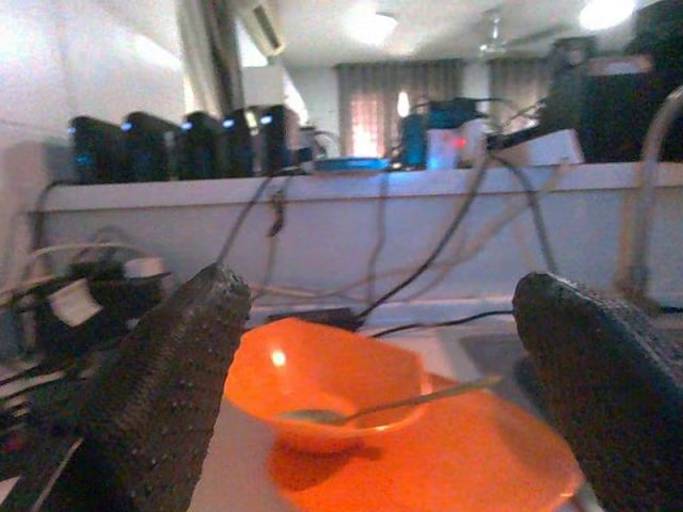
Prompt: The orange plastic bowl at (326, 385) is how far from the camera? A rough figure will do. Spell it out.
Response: forty-four centimetres

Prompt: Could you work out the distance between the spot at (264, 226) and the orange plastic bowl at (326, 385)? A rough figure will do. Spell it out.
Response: twenty-nine centimetres

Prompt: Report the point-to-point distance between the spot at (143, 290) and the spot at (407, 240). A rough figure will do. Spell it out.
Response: thirty-seven centimetres

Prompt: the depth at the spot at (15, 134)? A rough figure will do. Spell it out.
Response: sixty-three centimetres

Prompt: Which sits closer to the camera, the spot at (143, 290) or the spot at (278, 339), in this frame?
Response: the spot at (278, 339)

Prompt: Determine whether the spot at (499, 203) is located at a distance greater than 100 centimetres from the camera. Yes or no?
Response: no

